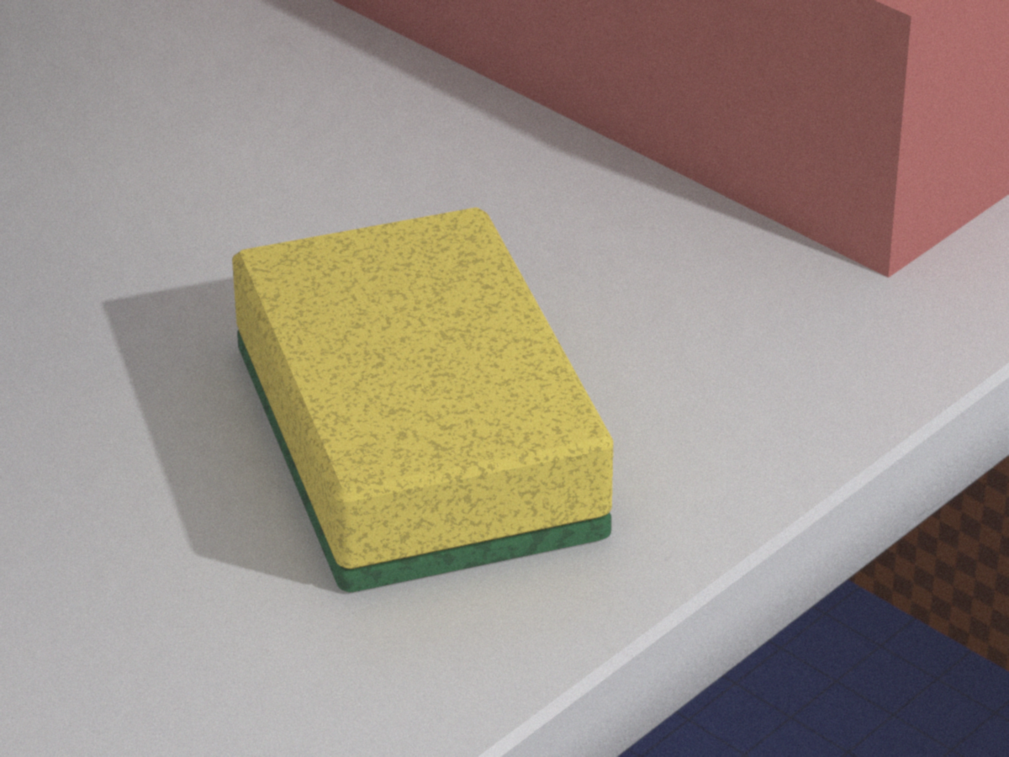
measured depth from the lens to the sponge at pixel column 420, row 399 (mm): 690
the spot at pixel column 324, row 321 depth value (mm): 713
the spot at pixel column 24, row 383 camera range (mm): 742
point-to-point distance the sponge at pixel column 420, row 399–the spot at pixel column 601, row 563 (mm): 54
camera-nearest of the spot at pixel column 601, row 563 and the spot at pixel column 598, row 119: spot at pixel column 601, row 563
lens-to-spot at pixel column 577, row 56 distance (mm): 820
